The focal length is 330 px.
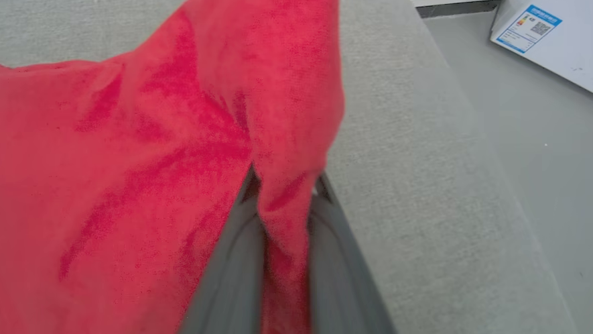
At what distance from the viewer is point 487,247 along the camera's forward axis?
0.670 ft

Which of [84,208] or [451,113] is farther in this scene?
[451,113]

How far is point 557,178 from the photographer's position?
709 mm

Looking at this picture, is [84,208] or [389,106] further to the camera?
[389,106]

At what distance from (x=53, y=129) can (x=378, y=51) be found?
22.4cm

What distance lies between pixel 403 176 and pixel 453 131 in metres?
0.058

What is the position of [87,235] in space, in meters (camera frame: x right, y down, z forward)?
(-0.100, 0.033, 0.154)

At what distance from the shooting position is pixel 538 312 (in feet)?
0.633

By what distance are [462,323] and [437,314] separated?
0.014 metres

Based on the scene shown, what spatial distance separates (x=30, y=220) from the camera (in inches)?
6.21

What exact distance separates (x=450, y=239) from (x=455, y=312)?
0.040 m

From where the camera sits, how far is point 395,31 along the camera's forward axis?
26.5 cm

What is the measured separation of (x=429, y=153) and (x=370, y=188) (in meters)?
0.052

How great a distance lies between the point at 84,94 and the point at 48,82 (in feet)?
0.069

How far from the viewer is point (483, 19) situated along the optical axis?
35.33 inches

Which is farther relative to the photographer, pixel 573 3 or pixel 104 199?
pixel 573 3

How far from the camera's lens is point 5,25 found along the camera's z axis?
0.205 meters

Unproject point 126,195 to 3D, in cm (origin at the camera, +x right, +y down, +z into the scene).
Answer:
(-8.2, 1.4, 15.6)

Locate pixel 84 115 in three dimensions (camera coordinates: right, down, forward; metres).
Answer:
(-0.116, -0.028, 0.171)

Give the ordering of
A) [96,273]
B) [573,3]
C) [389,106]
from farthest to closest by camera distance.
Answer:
[573,3]
[389,106]
[96,273]

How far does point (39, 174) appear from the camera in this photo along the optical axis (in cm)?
16.3

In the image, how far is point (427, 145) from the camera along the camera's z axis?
0.227 m

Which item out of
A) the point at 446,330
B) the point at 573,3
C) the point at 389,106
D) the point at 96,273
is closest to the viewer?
the point at 96,273
